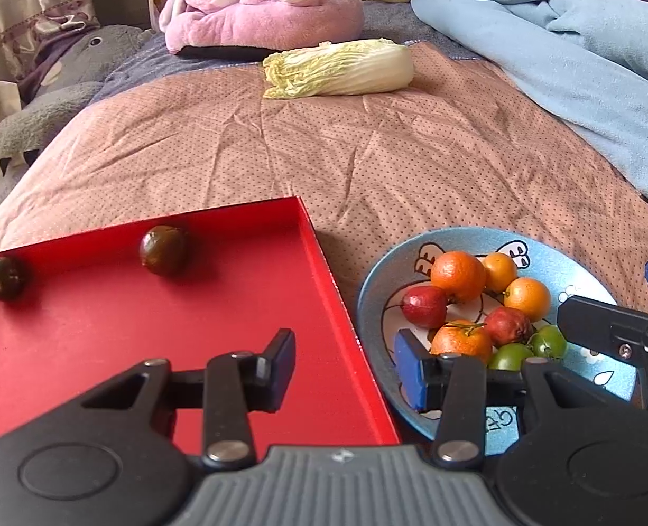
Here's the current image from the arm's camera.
Point to the red tray. (127, 340)
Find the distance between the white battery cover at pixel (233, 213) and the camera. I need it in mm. Not found.
Of the bedspread at pixel (391, 155) and point (207, 271), which is a longer way from the camera? bedspread at pixel (391, 155)
Point to a napa cabbage. (339, 67)
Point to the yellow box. No yellow box visible.
